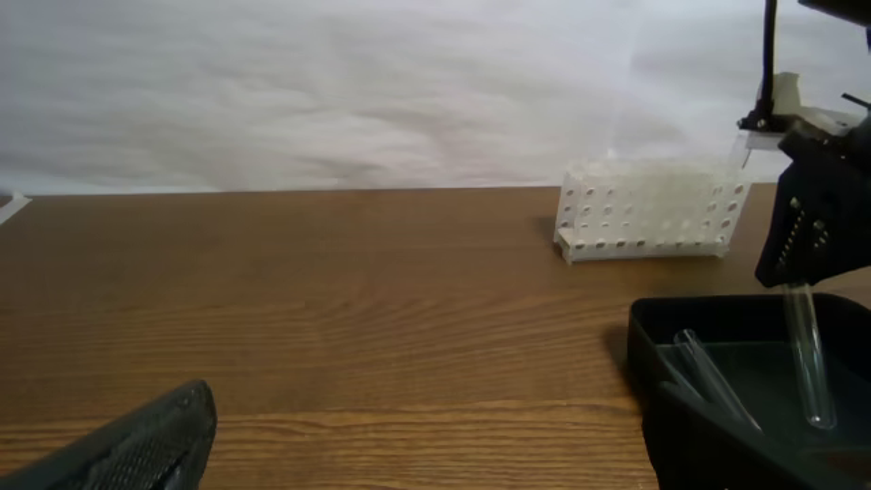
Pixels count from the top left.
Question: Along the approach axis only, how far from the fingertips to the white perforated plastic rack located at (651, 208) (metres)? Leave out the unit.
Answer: 0.36

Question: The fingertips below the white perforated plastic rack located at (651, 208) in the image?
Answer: yes

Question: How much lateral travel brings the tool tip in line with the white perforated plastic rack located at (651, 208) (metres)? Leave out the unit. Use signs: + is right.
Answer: 0.21

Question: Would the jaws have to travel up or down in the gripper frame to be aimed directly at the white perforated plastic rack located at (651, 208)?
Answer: down

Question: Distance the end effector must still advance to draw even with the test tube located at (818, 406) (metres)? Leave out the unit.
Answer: 0.17

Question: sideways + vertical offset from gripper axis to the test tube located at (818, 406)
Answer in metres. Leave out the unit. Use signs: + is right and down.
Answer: (0.26, 0.16)

